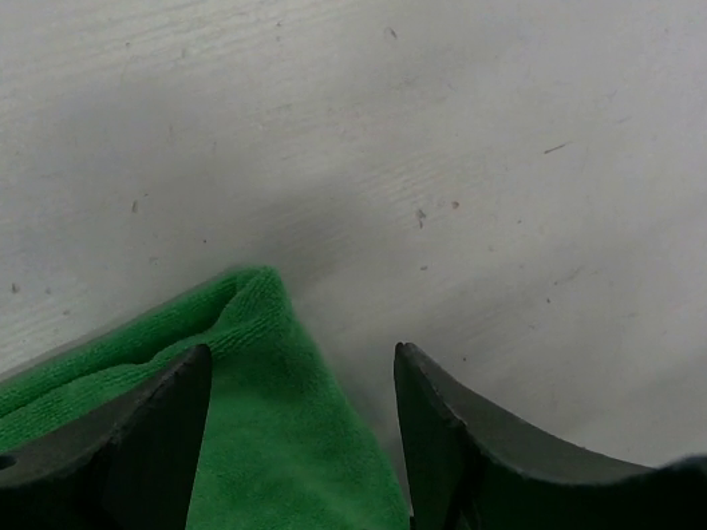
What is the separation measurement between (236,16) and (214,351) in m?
0.106

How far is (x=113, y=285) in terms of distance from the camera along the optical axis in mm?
166

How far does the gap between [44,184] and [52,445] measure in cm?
10.0

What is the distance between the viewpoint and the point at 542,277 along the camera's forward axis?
0.750ft

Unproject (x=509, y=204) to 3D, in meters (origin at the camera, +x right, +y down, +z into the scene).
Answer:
(0.062, -0.024, 0.211)

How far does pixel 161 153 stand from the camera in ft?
0.525

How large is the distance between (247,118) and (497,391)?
161mm

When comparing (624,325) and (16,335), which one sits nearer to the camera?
(16,335)

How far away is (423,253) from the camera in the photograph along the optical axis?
0.204 metres

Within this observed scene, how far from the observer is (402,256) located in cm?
20.1

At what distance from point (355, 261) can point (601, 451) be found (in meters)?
0.184

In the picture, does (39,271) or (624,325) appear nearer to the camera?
(39,271)

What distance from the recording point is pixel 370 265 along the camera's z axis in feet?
0.647

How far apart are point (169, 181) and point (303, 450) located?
0.358 feet

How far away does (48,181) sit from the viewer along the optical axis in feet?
0.496

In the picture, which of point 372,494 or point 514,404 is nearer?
point 372,494

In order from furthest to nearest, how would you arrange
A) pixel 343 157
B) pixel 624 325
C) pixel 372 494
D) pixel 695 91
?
pixel 624 325
pixel 695 91
pixel 372 494
pixel 343 157

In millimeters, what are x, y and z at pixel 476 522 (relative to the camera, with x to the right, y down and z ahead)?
(17, 36, 73)

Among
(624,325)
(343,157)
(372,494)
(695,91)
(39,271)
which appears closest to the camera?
(39,271)

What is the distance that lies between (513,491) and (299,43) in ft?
0.484

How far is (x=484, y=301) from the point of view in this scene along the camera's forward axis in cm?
22.1

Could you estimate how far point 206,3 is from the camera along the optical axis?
0.501 feet

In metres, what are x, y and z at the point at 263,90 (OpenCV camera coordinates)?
(-0.029, -0.056, 0.165)
